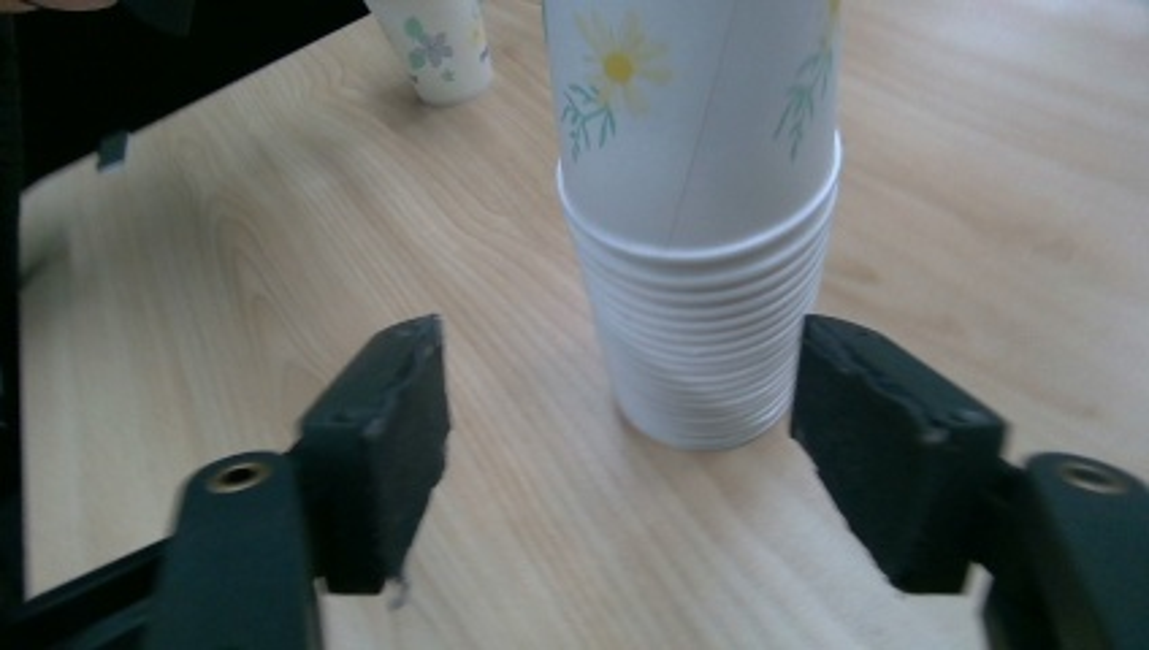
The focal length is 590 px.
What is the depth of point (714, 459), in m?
0.212
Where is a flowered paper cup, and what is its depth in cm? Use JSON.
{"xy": [695, 79], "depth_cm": 10.6}
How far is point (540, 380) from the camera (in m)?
0.247
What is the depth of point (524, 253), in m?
0.294
